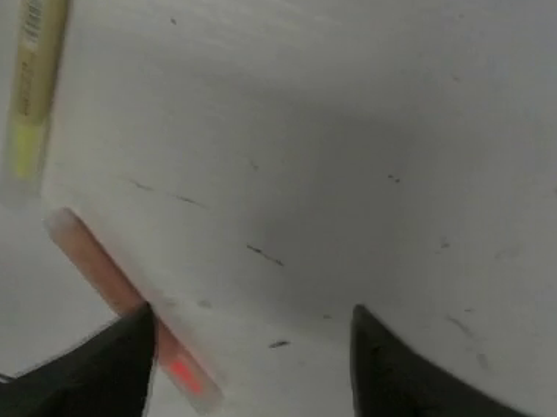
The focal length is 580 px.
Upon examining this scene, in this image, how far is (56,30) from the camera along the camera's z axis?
0.569ft

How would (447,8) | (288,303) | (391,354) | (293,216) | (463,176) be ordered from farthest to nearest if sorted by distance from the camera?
(288,303) > (293,216) > (463,176) > (447,8) > (391,354)

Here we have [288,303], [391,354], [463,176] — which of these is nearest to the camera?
[391,354]

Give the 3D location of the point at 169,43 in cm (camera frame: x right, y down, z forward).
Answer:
(-3.3, -4.9, 17.6)

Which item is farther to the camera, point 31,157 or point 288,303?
point 288,303

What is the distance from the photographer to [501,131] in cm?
17.3

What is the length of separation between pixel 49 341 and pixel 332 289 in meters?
0.147

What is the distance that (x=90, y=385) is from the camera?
94 millimetres

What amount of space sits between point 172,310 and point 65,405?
6.43 inches

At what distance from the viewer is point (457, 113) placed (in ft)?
0.565

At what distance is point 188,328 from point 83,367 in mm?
155

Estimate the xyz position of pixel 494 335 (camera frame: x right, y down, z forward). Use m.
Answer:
(0.084, 0.049, 0.220)

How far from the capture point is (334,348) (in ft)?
0.790

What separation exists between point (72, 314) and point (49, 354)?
0.128 ft

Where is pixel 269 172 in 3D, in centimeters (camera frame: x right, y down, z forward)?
(-0.3, -1.2, 19.6)

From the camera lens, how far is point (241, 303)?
0.235 metres

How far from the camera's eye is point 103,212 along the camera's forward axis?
0.220 m

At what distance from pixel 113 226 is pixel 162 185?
0.102 feet

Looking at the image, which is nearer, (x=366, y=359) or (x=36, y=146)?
(x=366, y=359)

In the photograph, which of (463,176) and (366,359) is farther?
(463,176)

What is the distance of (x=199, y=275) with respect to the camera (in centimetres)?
23.0

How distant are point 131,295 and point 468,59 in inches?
6.23

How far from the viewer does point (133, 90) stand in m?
0.188
